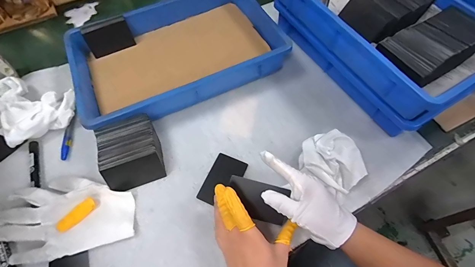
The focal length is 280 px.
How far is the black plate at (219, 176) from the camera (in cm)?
44.0
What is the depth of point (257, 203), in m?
0.372
